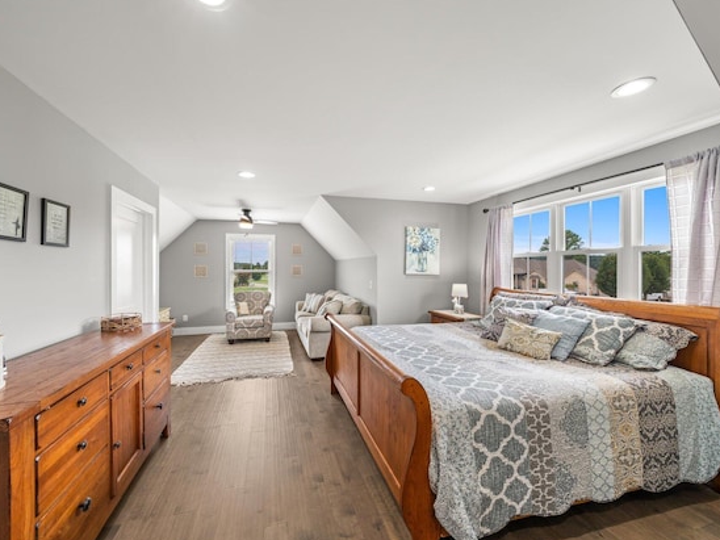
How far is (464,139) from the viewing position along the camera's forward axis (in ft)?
8.23

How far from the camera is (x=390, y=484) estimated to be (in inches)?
68.6

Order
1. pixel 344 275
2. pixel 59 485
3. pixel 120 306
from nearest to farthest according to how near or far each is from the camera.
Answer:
pixel 59 485, pixel 120 306, pixel 344 275

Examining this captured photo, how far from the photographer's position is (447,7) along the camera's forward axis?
3.99 feet

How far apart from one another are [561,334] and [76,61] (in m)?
3.45

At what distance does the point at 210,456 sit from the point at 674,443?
2943mm

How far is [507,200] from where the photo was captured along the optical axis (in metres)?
4.16

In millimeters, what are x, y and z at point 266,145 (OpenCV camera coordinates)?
(-801, -1043, 2465)

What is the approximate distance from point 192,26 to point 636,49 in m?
2.02

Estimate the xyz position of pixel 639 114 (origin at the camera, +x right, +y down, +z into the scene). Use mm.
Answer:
(1869, -1047, 2178)

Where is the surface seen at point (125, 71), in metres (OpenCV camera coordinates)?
(-1.23, -1.04, 1.49)

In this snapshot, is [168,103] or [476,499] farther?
[168,103]

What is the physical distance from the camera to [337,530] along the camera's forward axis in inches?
62.7

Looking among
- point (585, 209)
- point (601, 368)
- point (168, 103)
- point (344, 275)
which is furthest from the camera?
point (344, 275)

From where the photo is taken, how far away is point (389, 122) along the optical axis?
2166 mm

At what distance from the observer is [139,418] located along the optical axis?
6.04 ft

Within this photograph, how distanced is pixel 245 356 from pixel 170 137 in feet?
10.8

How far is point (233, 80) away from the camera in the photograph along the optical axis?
5.29ft

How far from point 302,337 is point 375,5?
4521 millimetres

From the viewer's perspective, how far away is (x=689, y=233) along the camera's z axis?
7.76ft

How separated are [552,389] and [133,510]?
2.46 m

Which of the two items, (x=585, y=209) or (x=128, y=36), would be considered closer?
(x=128, y=36)

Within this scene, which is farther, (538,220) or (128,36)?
(538,220)
